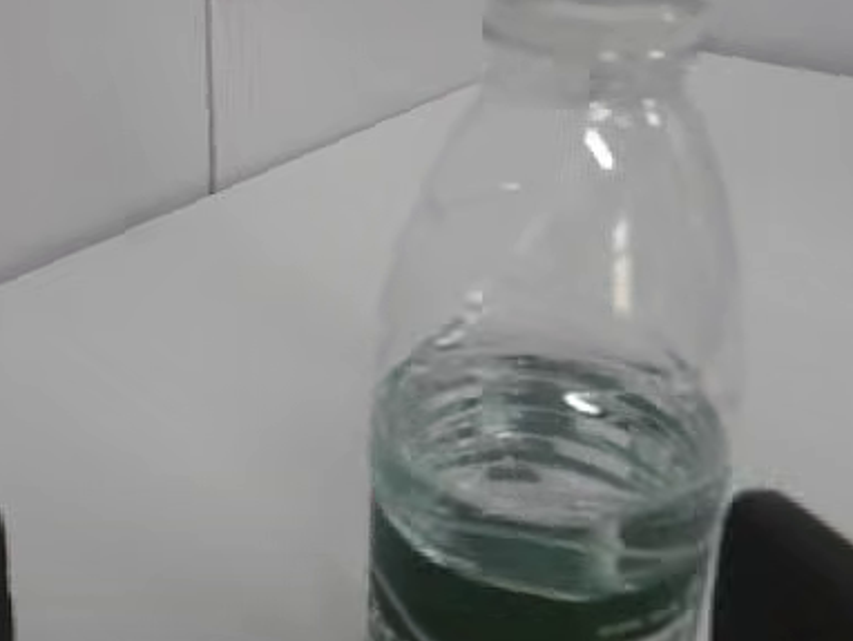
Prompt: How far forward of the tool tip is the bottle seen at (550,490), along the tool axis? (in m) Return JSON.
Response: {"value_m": 0.043}

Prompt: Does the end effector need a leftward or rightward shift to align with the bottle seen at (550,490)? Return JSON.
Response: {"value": "right"}

